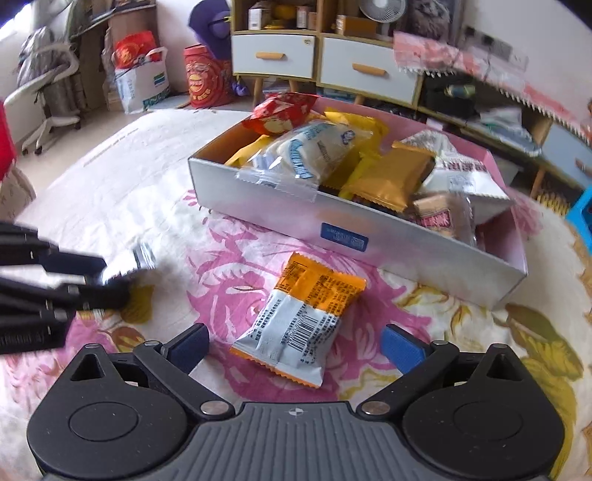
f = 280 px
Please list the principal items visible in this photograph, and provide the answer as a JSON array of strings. ["orange-and-white snack packet", "open box of assorted packets", "floral cloth", "black robotic gripper", "small silver packet", "white drawers", "fan", "office chair", "red container"]
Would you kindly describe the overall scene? An orange-and-white snack packet lies on a floral cloth in front of an open box filled with assorted packets. Black gripper parts occupy the lower edge, and another black mechanical hand at the left is near a small silver packet. The background contains drawers, shelves, a fan, and part of an office chair.
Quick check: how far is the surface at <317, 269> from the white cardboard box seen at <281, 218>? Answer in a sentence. The surface at <317, 269> and the white cardboard box seen at <281, 218> are 4.6 cm apart.
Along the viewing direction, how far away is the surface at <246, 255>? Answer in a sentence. The estimated depth of the surface at <246, 255> from the camera is 19.2 cm.
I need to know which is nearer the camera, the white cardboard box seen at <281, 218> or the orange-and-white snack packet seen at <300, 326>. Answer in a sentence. Of the white cardboard box seen at <281, 218> and the orange-and-white snack packet seen at <300, 326>, the shallower in depth is the orange-and-white snack packet.
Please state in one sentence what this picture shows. The picture shows a black gripper facing an orange-and-white snack packet on a floral cloth, with an open box of assorted packets behind it.
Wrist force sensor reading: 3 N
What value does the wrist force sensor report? 3 N
